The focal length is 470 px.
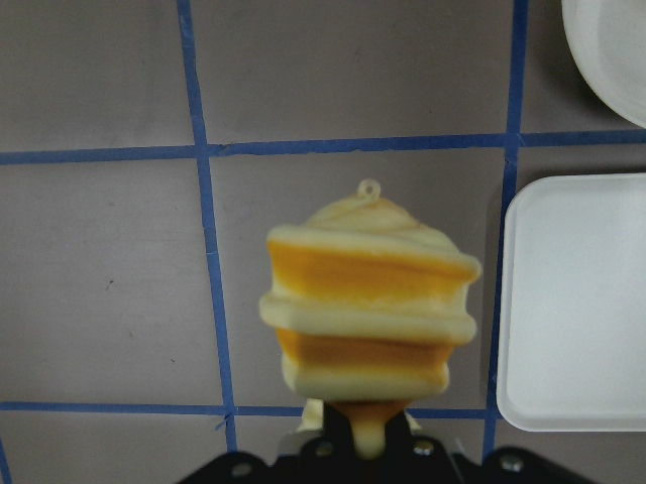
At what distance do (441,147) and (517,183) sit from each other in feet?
0.21

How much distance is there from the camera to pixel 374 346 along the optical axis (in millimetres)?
131

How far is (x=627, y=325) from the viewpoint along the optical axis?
38.2 centimetres

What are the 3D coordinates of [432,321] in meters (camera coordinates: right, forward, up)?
(0.030, 0.131, -0.022)

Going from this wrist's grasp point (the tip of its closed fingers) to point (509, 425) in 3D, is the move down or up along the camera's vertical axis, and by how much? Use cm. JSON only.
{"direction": "down", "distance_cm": 10.6}

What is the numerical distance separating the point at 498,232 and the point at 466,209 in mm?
32

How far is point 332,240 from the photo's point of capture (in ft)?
0.41

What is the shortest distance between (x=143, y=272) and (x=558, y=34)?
0.37 meters

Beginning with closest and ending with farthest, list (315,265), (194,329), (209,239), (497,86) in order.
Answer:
(315,265), (497,86), (209,239), (194,329)

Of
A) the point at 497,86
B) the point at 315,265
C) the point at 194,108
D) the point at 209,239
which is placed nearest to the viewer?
the point at 315,265

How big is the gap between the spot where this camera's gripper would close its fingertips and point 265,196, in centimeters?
24.4

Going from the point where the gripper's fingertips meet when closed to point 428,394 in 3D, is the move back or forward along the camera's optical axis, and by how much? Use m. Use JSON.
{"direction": "back", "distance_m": 0.026}

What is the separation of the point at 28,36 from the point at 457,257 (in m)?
0.38

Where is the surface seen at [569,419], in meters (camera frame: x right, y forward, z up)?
(0.213, 0.408, -0.156)

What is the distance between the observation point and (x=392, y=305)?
13.1 centimetres

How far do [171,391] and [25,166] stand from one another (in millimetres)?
233

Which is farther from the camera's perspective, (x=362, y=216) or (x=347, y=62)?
(x=347, y=62)

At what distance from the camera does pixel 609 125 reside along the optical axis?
34.1 centimetres

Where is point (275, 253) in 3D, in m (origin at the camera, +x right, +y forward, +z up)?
(-0.014, 0.131, -0.003)

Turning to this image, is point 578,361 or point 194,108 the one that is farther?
point 578,361

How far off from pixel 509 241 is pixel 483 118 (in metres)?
0.10

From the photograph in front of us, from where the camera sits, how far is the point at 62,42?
35.6cm

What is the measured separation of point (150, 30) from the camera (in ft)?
1.14

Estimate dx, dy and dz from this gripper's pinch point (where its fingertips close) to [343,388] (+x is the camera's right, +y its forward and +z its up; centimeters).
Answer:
(-0.7, -2.9, 1.7)

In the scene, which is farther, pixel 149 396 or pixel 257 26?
pixel 149 396

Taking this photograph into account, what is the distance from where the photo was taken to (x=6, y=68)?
1.197 ft

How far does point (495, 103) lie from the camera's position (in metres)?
0.34
